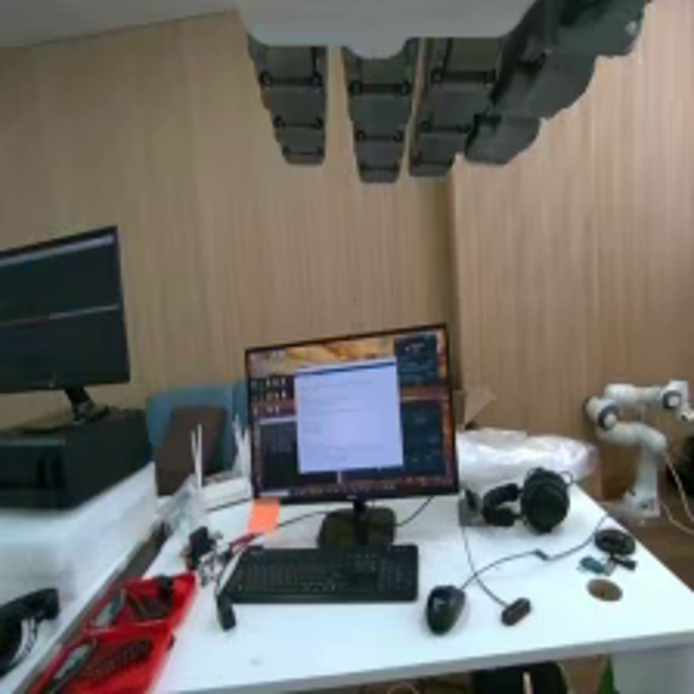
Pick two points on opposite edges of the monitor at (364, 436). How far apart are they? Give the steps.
True span ≈ 52.0 cm
Edges: (253, 445), (453, 430)
Apparent span = sqrt((453 - 253)^2 + (445 - 430)^2) = 201 px
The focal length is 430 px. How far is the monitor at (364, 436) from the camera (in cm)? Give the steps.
Distance = focal length * true span / apparent span = 430 * 52.0 / 201 = 111.2 cm
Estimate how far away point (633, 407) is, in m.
2.403
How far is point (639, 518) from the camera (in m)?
2.400
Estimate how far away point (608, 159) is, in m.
2.524
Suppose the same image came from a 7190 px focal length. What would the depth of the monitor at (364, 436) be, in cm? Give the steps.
Distance = focal length * true span / apparent span = 7190 * 52.0 / 201 = 1860.1 cm
